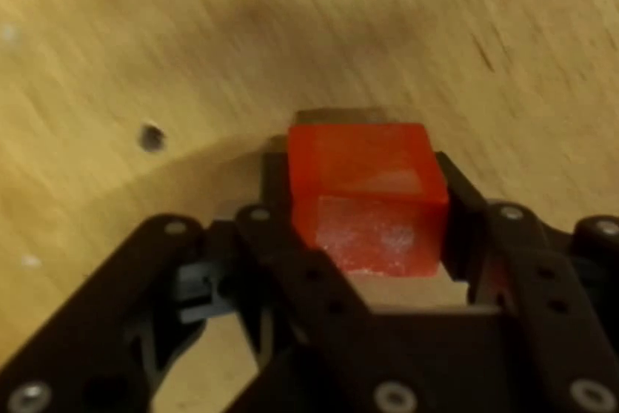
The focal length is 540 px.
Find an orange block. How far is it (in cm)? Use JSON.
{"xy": [369, 206], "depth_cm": 14.0}
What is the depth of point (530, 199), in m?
0.19
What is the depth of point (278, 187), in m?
0.14
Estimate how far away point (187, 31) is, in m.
0.18
